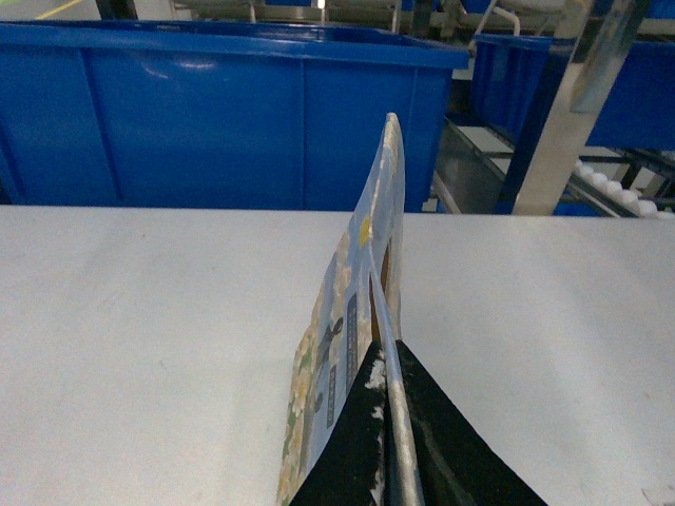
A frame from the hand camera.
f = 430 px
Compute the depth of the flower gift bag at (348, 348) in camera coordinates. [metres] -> Estimated at 0.130 m.
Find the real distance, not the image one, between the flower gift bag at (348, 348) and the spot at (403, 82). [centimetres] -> Around 31.6 cm.
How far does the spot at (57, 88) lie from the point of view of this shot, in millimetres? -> 375 mm.
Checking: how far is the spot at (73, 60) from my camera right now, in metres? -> Its depth is about 0.363 m.
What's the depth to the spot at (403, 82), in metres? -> Roughly 0.380 m.
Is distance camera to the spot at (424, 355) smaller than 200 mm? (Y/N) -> N
